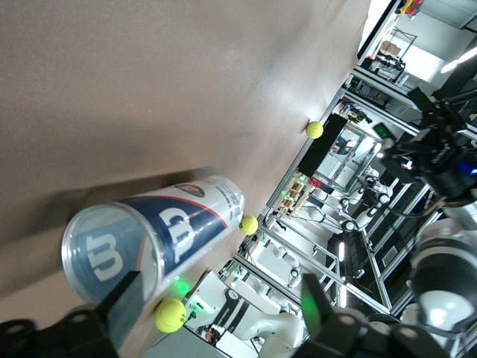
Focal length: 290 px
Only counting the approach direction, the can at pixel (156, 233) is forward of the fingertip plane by 2.0 cm.
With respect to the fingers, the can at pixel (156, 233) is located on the left.
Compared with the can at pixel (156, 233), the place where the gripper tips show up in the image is lower.
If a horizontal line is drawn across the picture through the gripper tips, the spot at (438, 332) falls below it.
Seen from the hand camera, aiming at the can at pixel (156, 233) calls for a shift up.
